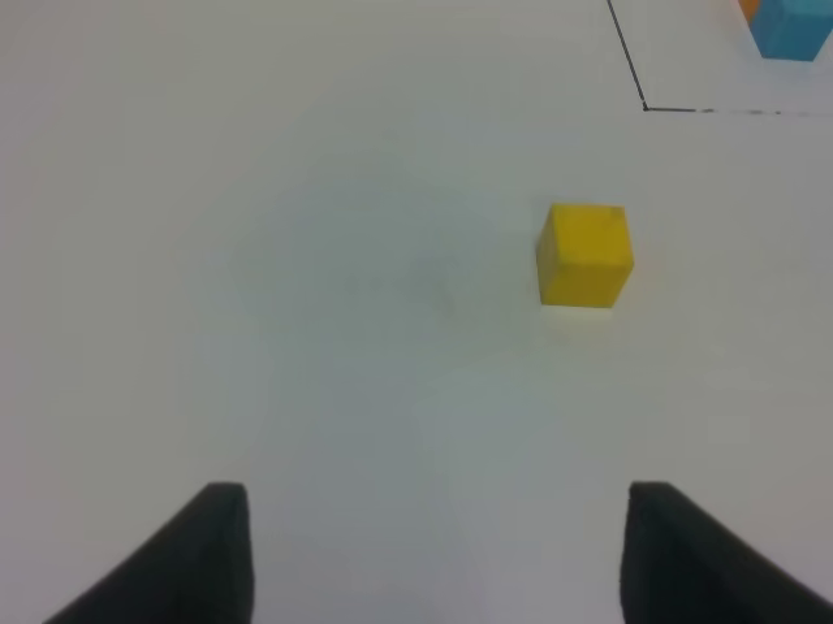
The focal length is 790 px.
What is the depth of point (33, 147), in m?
0.448
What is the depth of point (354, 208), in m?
0.446
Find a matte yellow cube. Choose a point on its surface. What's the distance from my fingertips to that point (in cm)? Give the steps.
Where the fingertips would meet: at (445, 509), depth ≈ 12.4 cm
Matte yellow cube: at (586, 255), depth ≈ 39.2 cm
Ahead = object depth − fingertip depth = 39.2 − 12.4 = 26.8 cm
Right of the fingertips ≈ 7.7 cm
Down from the fingertips ≈ -6.1 cm
Distance = √(ahead² + right² + down²) = √(26.8² + 7.7² + (-6.1)²) = 28.5 cm
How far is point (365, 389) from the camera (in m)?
0.380
